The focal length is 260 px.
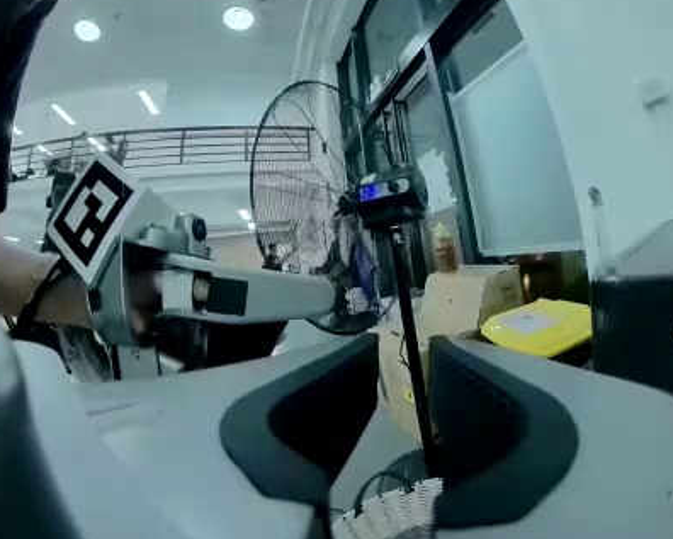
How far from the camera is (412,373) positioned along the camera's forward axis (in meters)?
0.761

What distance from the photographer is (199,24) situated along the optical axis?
327.7 centimetres

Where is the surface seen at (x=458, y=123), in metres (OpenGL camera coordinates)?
(0.872, 1.081, -1.549)

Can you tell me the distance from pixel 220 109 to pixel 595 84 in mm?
5851

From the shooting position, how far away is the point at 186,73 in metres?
4.207

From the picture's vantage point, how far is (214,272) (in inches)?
5.81

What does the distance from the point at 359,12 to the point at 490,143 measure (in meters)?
3.460

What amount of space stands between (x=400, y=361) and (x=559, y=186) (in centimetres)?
116.9

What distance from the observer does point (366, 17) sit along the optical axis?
2794 mm

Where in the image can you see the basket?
[386, 524]

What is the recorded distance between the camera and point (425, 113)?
187.1 cm

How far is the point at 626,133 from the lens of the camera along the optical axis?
15.53 inches

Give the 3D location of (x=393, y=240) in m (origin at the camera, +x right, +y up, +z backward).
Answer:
(0.163, 0.082, -0.734)

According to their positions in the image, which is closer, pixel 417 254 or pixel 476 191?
pixel 476 191

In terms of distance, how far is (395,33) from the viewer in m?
2.174

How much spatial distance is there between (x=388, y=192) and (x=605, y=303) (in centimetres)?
55.4

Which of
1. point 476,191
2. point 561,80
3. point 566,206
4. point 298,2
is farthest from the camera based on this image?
point 298,2
